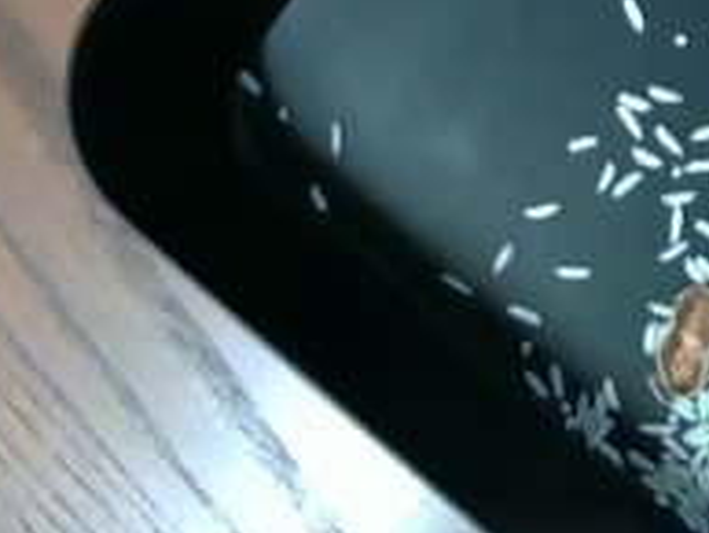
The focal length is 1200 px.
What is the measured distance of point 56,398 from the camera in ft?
0.876

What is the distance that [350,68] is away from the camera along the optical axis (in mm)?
232

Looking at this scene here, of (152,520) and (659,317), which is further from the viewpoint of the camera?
(152,520)

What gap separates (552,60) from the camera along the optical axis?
0.716 ft

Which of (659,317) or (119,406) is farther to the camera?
(119,406)

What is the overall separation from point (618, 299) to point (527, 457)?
1.34 inches

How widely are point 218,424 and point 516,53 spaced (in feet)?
0.320

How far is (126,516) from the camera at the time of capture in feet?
0.874

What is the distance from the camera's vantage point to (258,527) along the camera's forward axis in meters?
0.258

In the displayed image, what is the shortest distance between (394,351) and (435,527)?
1.71 inches

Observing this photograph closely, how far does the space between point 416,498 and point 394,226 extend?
0.183ft

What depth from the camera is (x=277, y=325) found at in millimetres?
206

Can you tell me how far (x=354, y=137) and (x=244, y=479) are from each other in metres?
0.075

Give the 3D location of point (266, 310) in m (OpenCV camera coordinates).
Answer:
(-0.013, 0.007, 0.207)

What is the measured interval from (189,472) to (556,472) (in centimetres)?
8.0

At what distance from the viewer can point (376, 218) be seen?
235mm

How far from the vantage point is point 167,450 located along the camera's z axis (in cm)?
26.1

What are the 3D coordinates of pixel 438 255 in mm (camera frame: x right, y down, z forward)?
(17, -2, 232)

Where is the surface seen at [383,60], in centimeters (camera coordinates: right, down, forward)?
(0.6, -3.8, 22.9)

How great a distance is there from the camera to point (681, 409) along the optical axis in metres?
0.220
